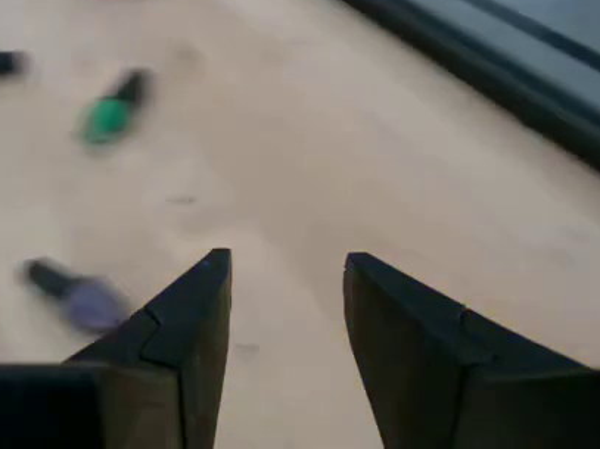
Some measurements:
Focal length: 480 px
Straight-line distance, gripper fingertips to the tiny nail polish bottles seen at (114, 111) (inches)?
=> 8.9 inches
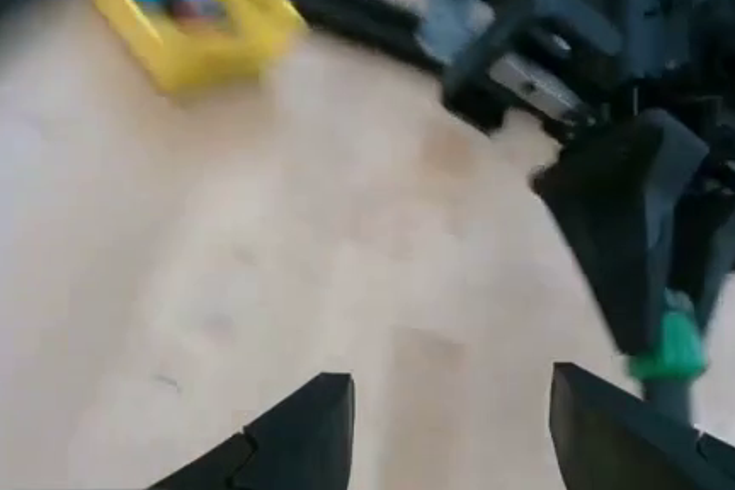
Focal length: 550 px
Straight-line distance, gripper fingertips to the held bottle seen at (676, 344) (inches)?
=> 4.1 inches
